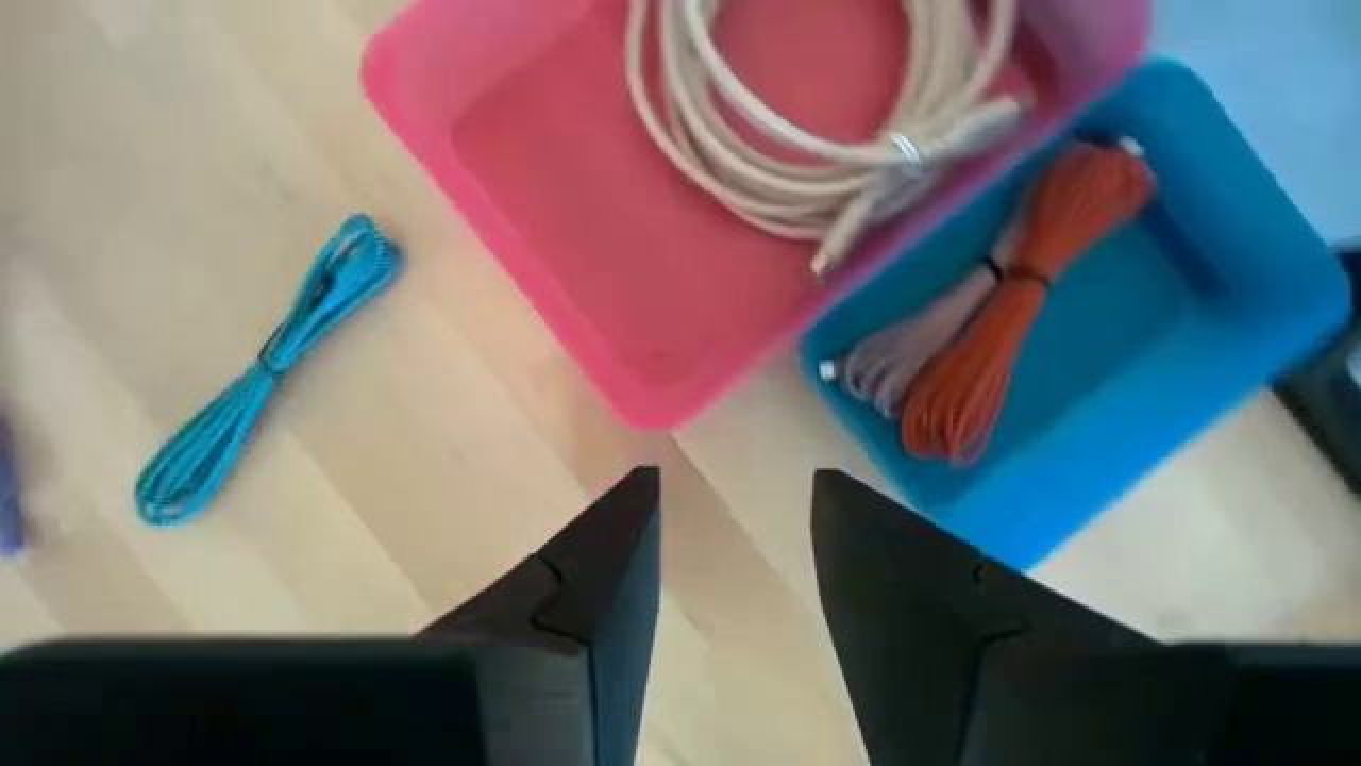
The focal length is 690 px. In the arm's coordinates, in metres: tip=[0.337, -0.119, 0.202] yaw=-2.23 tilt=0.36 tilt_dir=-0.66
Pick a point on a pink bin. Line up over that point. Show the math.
Pink bin: at (668, 294)
Going straight down, the gripper lands at: (700, 420)
Gap right in the image ≈ -0.014 m
Gap up in the image ≈ 0.059 m
Image right, in the arm's axes = (cos(yaw), sin(yaw)) = (cos(-2.23), sin(-2.23)) = (-0.612, -0.790)
Image up, in the arm's axes = (-sin(yaw), cos(yaw)) = (0.790, -0.612)
Move = gap right · image right + gap up · image up = -0.014 · (-0.612, -0.790) + 0.059 · (0.790, -0.612) = (0.055, -0.025) m
New position = tip + move = (0.337, -0.119) + (0.055, -0.025) = (0.392, -0.144) m
Length of the move = √(0.055² + (-0.025)²) = 0.060 m
Already lined up (within 0.02 m)? 0.060 ≥ 0.02, so no
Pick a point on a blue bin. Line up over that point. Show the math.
Blue bin: at (1202, 298)
Going straight down, the gripper lands at: (700, 420)
Gap right in the image ≈ 0.235 m
Gap up in the image ≈ 0.056 m
Image right, in the arm's axes = (cos(yaw), sin(yaw)) = (cos(-2.23), sin(-2.23)) = (-0.612, -0.790)
Image up, in the arm's axes = (-sin(yaw), cos(yaw)) = (0.790, -0.612)
Move = gap right · image right + gap up · image up = 0.235 · (-0.612, -0.790) + 0.056 · (0.790, -0.612) = (-0.100, -0.220) m
New position = tip + move = (0.337, -0.119) + (-0.100, -0.220) = (0.237, -0.339) m
Length of the move = √((-0.100)² + (-0.220)²) = 0.242 m
Already lined up (within 0.02 m)? 0.242 ≥ 0.02, so no
